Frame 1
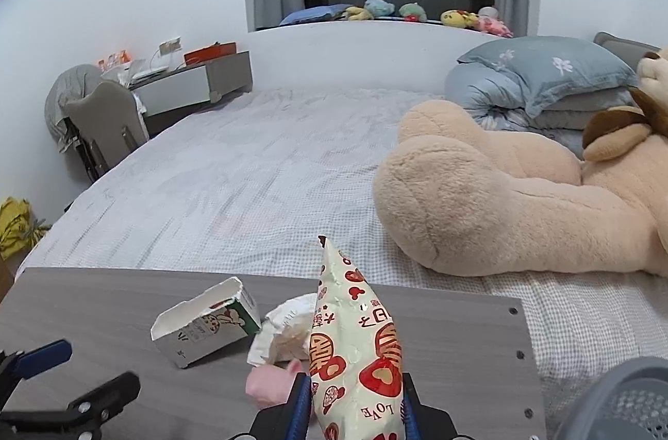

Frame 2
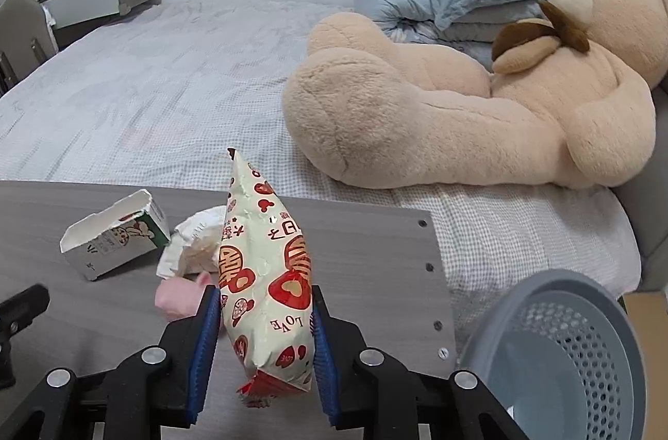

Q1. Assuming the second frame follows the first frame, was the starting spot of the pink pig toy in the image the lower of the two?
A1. yes

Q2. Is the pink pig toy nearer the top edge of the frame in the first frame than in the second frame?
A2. no

